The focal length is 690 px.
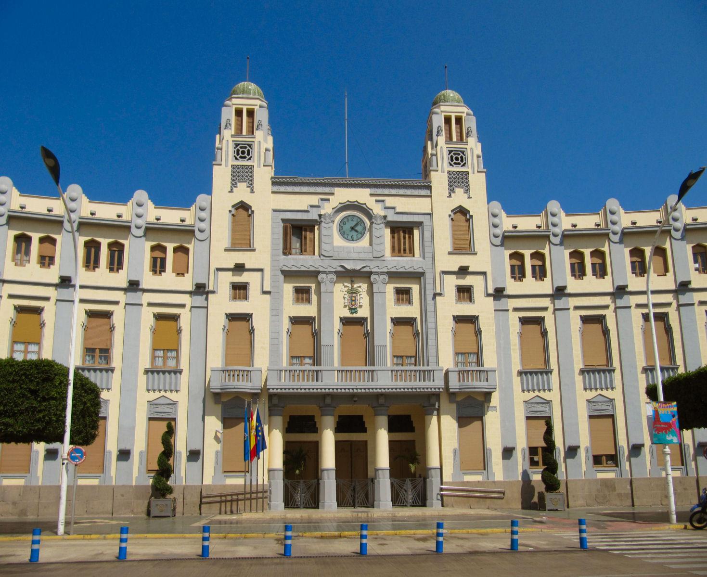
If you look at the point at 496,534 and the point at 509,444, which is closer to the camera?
the point at 496,534

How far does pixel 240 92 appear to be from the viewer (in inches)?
1594

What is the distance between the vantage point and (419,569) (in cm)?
1802

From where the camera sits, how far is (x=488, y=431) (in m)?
36.1

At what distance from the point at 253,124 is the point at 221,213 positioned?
19.2ft

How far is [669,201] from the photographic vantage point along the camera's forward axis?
38.5 metres

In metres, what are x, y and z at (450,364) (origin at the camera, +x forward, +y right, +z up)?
(37.00, 5.21, -4.05)

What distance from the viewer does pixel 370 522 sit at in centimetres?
2945

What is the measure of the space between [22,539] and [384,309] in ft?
67.2

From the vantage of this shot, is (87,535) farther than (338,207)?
No

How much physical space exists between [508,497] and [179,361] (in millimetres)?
18378

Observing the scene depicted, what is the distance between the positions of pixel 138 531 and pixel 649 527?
63.6 ft

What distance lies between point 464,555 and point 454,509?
1355 cm

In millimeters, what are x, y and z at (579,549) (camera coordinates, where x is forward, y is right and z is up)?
(21250, 6953, -8036)

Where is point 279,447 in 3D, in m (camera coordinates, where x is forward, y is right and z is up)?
(34.97, -3.76, -8.05)

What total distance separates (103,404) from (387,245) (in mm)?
17213

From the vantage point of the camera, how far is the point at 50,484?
107 feet

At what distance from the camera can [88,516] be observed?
107 ft

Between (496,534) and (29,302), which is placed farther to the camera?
(29,302)

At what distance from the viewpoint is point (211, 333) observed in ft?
118

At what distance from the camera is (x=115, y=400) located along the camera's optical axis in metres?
34.7
